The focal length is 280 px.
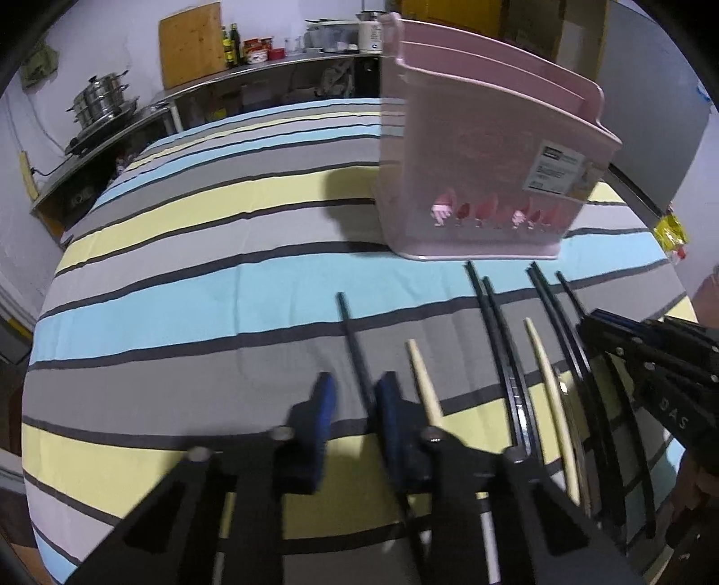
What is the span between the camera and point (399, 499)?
0.096 metres

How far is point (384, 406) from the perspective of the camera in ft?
0.318

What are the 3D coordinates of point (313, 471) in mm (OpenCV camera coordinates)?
(-12, 47, 69)

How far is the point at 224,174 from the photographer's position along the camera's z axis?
21.6 cm

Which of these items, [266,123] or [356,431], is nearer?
[356,431]

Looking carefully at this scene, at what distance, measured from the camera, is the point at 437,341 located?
5.28 inches

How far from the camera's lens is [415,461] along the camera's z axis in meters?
0.068

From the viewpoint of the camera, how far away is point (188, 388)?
0.386ft

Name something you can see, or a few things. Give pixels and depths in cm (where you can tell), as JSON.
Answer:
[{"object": "striped tablecloth", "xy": [202, 297], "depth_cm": 14.5}, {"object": "pink chopstick basket", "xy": [472, 171], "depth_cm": 11.7}, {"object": "wooden board", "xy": [190, 42]}, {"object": "cream chopstick", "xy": [423, 382], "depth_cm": 12.3}]

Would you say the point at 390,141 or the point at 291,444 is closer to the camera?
the point at 291,444

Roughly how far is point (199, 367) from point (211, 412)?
2.5cm

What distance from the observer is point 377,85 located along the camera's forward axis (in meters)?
1.153

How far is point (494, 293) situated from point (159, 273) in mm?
217

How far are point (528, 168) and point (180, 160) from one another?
1.129ft

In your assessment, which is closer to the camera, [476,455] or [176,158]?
[476,455]

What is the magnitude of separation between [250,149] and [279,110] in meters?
0.195

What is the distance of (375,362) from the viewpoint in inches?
5.06

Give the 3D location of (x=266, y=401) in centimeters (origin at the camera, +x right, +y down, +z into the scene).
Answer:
(-4.1, 4.2, 11.7)
